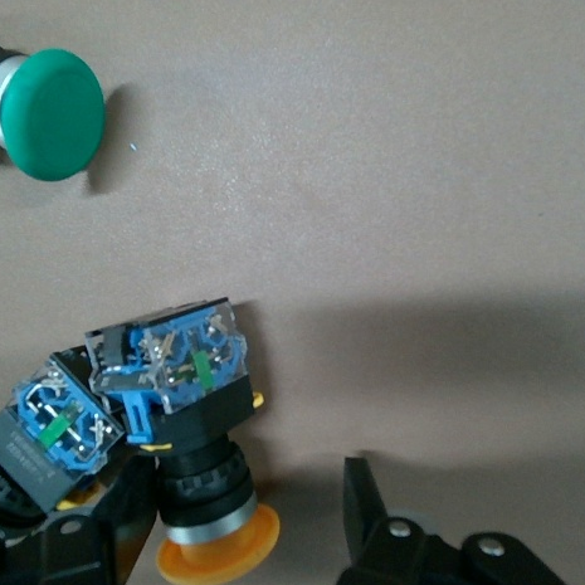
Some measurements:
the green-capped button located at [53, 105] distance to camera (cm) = 14.3
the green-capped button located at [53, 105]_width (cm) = 3.2
